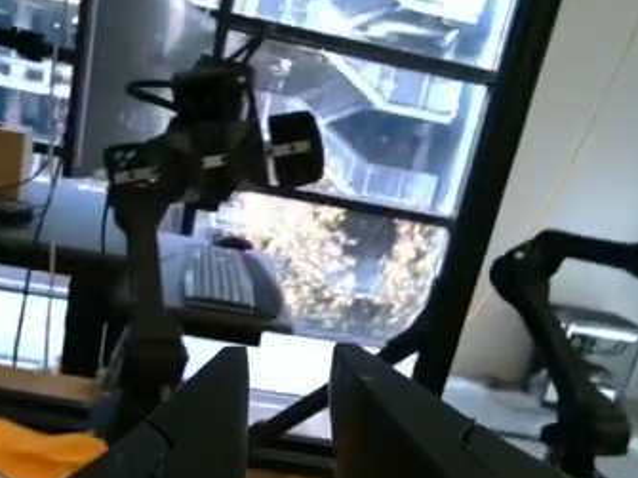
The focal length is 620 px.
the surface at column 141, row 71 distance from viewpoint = 1.1 metres
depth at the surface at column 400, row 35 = 3.6 metres
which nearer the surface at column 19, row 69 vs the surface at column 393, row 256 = the surface at column 19, row 69
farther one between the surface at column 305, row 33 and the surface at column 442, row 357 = the surface at column 305, row 33
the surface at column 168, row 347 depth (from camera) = 0.7 metres
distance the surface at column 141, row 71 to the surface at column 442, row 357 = 0.7 metres
